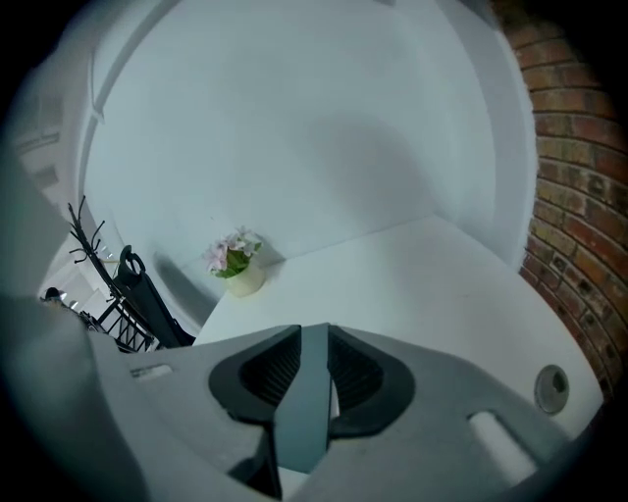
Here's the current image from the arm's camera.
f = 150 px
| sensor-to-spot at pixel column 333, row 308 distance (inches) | 11.3 |
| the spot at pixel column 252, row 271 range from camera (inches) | 17.6 |
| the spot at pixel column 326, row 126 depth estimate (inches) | 12.9 |
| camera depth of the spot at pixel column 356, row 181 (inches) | 15.5 |
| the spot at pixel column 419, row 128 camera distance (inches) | 11.5 |
